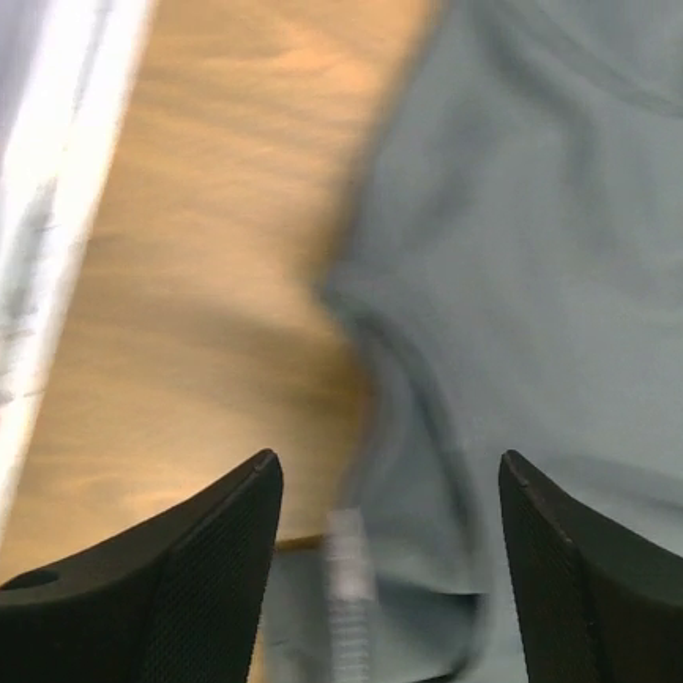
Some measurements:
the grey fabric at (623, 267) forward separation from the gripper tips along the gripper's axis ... 9.6 centimeters.
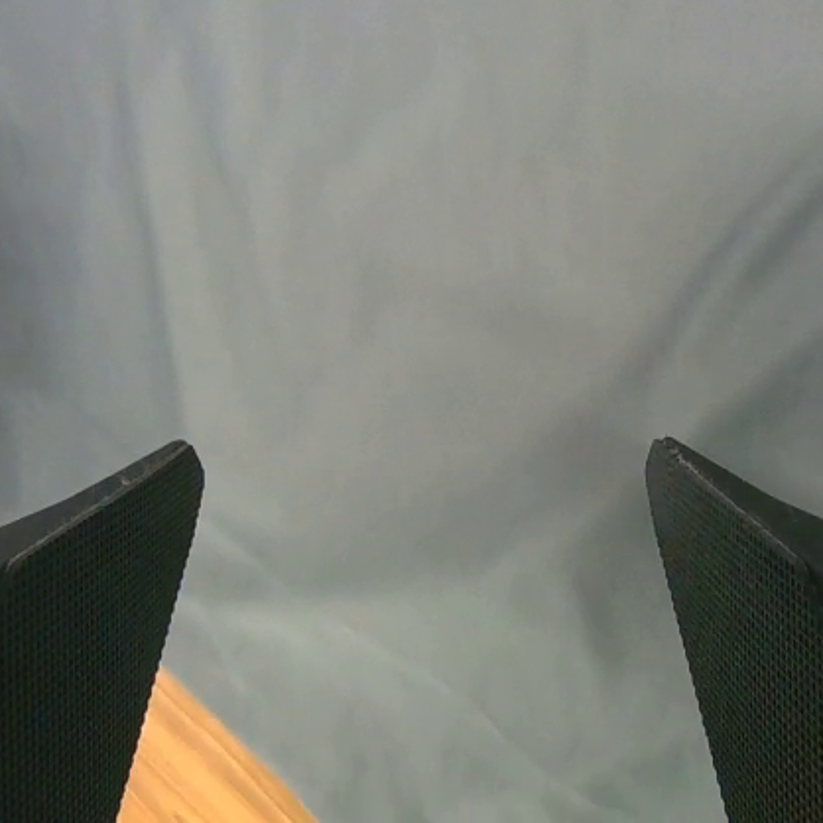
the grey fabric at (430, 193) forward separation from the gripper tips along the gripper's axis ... 12.4 centimeters.
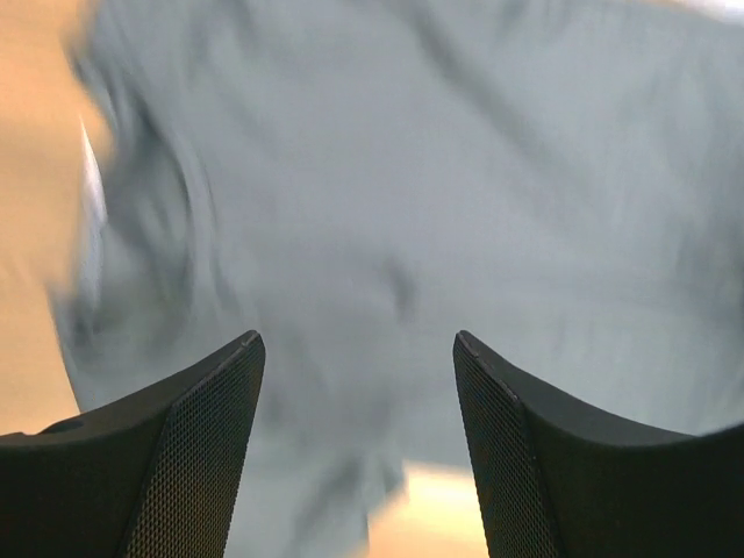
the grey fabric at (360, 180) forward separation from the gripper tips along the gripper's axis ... 15.8 centimeters.
